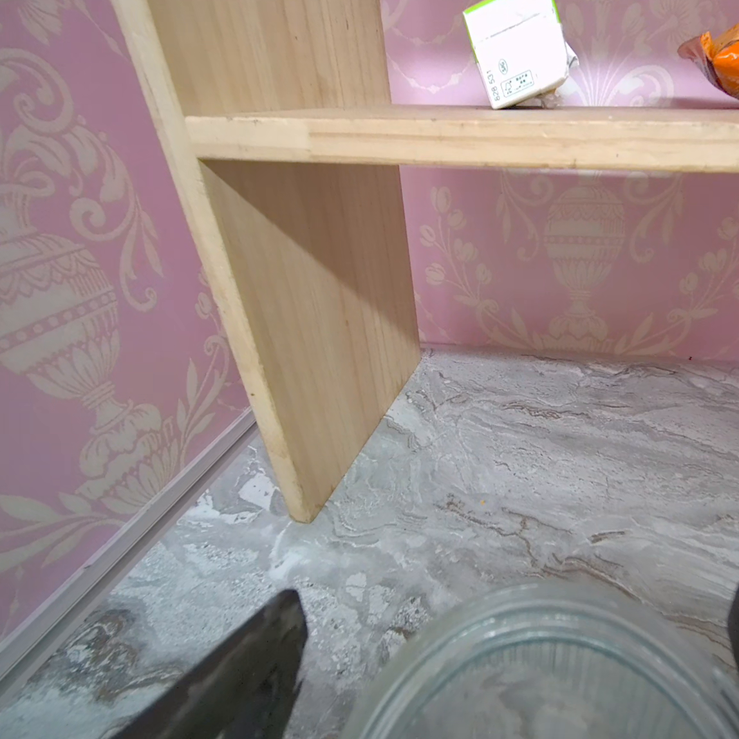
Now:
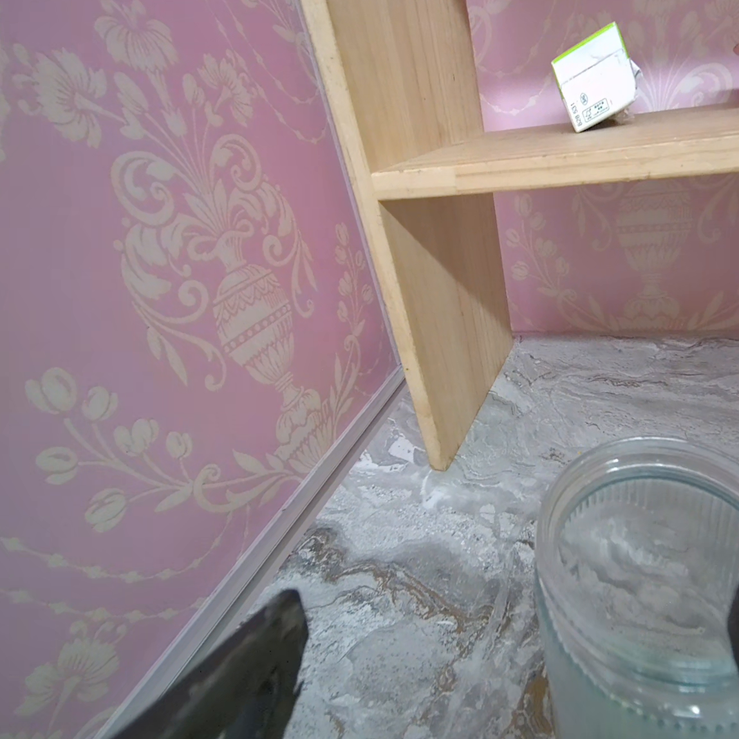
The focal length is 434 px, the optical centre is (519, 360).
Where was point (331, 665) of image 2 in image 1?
out of view
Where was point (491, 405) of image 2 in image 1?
[383, 435]
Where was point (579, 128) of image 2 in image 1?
[496, 104]
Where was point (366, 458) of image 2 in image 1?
[205, 502]
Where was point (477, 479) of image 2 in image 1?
[350, 536]
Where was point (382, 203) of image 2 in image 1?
[204, 163]
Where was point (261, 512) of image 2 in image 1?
[46, 574]
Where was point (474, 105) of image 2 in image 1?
[377, 68]
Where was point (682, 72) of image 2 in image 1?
[621, 71]
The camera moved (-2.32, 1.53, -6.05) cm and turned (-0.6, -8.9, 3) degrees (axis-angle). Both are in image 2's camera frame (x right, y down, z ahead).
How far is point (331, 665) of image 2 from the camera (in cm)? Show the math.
Match in image 1: out of view, so can't triangulate
Depth ≈ 23.9 cm
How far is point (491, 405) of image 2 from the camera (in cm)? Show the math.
Match in image 1: (383, 435)
Lens distortion: small
Corrected for the turn = (383, 435) rotated by (0.6, 8.9, -3) degrees = (458, 433)
Disparity in x = 458 − 491 = -33 px
Pixels from centre = 458 − 519 = -61 px
Depth = (focal length × move right − pixels from centre × move ahead) / disparity = (434 × (-2.32) − (-61) × (-6.05)) / (-33) = (-1006.88 − 369.05) / (-33) = -1375.93 / (-33) = 41.7 cm
